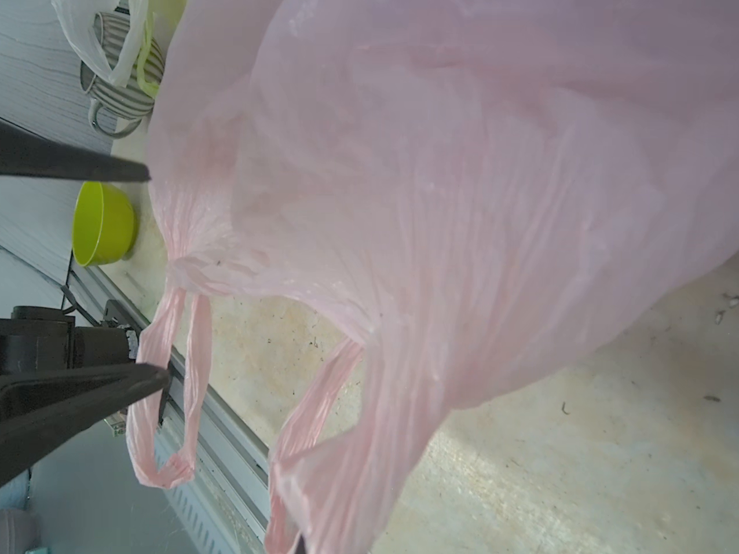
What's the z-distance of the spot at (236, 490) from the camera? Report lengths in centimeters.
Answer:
Around 32 cm.
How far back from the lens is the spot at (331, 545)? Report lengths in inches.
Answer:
It's 3 in away.
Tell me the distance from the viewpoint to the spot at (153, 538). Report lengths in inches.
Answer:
Approximately 15 in.
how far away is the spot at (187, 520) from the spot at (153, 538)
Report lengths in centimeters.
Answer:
Around 7 cm.
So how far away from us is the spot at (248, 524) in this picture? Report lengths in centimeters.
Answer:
Close to 31 cm.
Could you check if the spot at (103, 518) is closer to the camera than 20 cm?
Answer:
no
